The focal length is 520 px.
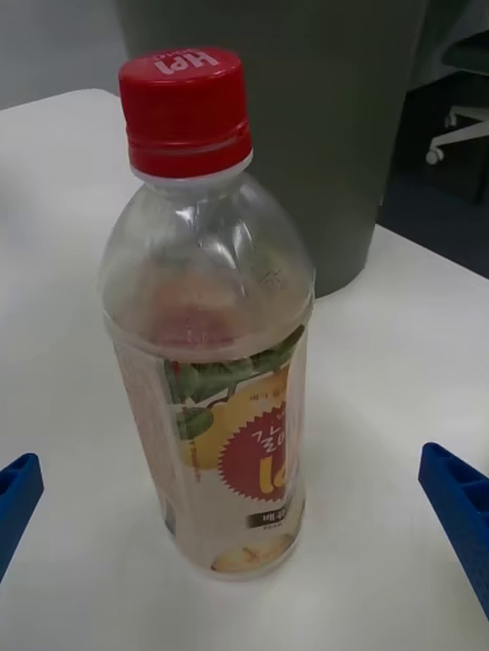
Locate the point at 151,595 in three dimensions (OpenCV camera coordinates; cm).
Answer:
(-4.2, 12.2, 23.3)

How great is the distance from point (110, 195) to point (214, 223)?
0.428 meters

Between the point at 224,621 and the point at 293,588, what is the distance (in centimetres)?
3.3

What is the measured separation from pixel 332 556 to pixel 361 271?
229 mm

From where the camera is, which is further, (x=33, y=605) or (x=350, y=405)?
(x=350, y=405)

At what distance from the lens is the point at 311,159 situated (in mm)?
301

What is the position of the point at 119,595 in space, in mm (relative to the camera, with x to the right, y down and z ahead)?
(-56, 122, 233)

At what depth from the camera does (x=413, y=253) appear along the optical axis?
1.389 ft

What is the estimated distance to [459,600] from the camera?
226 mm

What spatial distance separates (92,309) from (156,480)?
20.8cm

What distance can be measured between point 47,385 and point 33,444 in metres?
0.046

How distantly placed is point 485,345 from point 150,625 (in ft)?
0.850

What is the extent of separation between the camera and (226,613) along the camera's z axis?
226 millimetres

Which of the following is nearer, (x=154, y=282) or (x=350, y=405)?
(x=154, y=282)

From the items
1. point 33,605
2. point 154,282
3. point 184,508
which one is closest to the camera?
point 154,282

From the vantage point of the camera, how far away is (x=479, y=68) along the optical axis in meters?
1.879

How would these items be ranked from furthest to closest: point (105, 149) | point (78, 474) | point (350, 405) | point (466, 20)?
point (466, 20) > point (105, 149) > point (350, 405) > point (78, 474)

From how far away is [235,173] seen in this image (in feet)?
0.426

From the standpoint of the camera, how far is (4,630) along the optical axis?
223mm

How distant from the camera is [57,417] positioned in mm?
312

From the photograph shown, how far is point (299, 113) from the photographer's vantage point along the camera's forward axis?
0.912ft

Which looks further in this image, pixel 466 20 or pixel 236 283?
pixel 466 20

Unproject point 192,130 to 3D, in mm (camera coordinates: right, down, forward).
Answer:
(-12, -45, 117)
